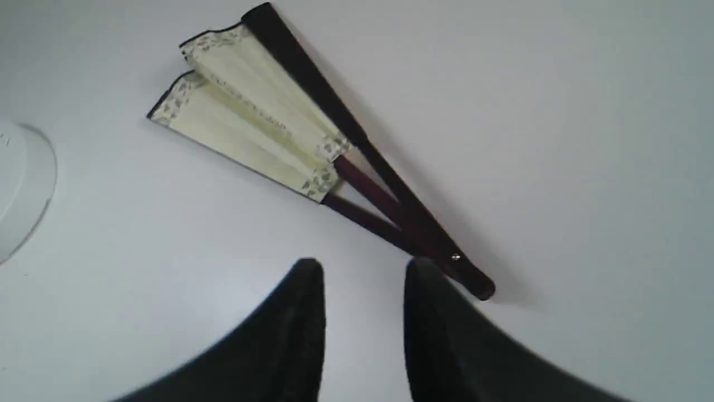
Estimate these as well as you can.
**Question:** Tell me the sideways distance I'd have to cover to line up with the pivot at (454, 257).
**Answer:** Right by 55 mm

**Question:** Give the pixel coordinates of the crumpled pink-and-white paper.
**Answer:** Not in frame

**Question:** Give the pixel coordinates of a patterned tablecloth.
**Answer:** Patterned tablecloth not visible

